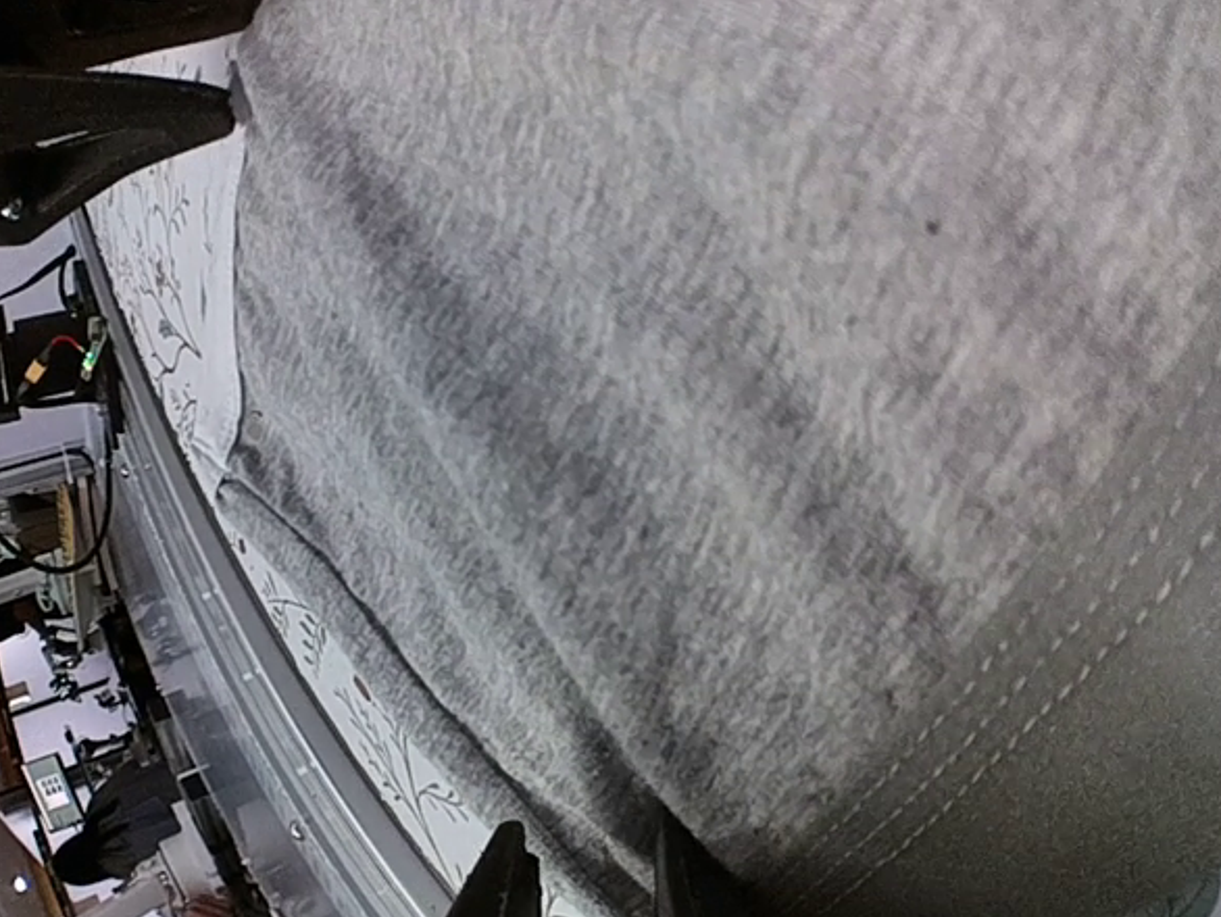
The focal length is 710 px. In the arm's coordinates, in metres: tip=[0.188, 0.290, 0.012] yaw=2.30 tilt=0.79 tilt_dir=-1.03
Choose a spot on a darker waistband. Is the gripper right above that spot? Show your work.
Darker waistband: at (1086, 824)
Spot straight below the gripper: (640, 815)
Error right in the image ≈ 0.058 m
Error up in the image ≈ 0.030 m
Image right, in the arm's axes = (cos(yaw), sin(yaw)) = (cos(2.30), sin(2.30)) = (-0.666, 0.746)
Image up, in the arm's axes = (-sin(yaw), cos(yaw)) = (-0.746, -0.666)
Move = error right × image right + error up × image up = 0.058 × (-0.666, 0.746) + 0.030 × (-0.746, -0.666) = (-0.061, 0.023) m
Goal = tip + move = (0.188, 0.290) + (-0.061, 0.023) = (0.127, 0.313) m
Distance to move = √((-0.061)² + 0.023²) = 0.065 m
Lined up (within 0.02 m)? 0.065 ≥ 0.02, so no
